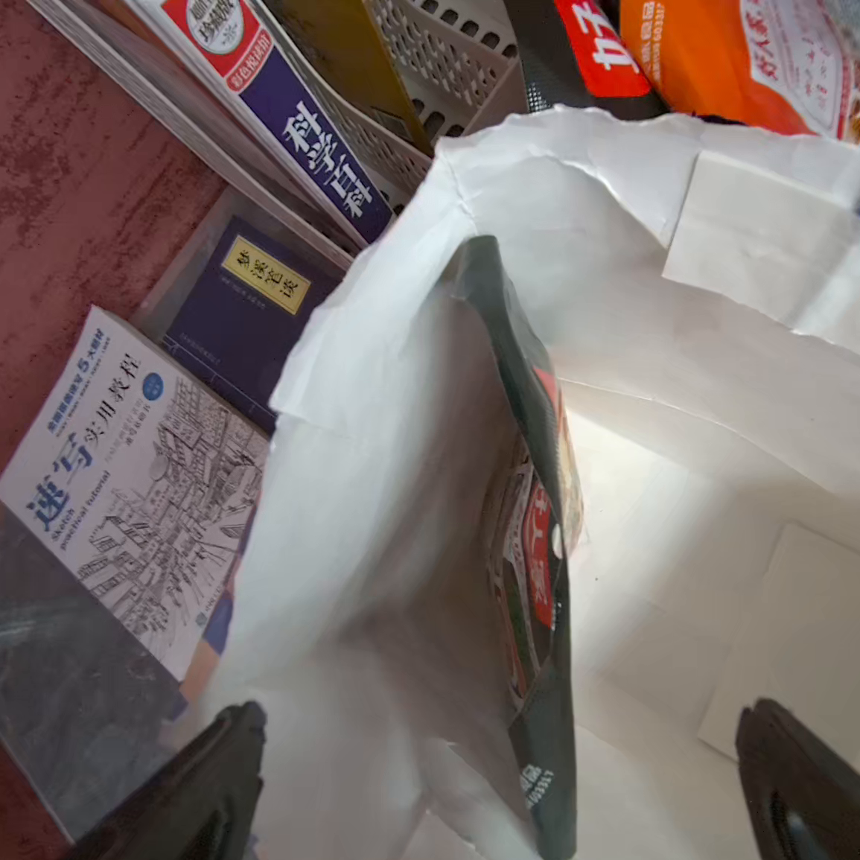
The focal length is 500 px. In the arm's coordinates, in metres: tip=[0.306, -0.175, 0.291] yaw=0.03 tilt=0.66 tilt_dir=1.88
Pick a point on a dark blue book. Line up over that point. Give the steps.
Dark blue book: pixel (240, 321)
Going straight down, the gripper lands at: (534, 668)
Gap right in the image ≈ -0.288 m
Gap up in the image ≈ 0.204 m
Image right, in the arm's axes = (cos(yaw), sin(yaw)) = (cos(0.03), sin(0.03)) = (1.000, 0.030)
Image up, in the arm's axes = (-sin(yaw), cos(yaw)) = (-0.030, 1.000)
Move = gap right × image right + gap up × image up = -0.288 × (1.000, 0.030) + 0.204 × (-0.030, 1.000) = (-0.294, 0.195) m
Goal = tip + move = (0.306, -0.175) + (-0.294, 0.195) = (0.012, 0.020) m
Distance to move = √((-0.294)² + 0.195²) = 0.353 m
Lined up already (within 0.02 m)? 0.353 ≥ 0.02, so no
